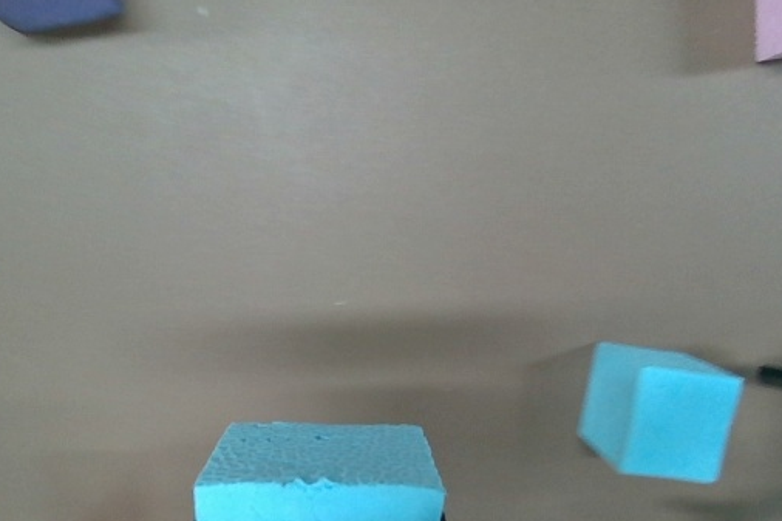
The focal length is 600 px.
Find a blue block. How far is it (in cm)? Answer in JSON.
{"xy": [660, 408], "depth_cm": 30.3}
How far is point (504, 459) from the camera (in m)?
0.389
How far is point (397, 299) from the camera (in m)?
0.365
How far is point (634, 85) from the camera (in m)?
0.350
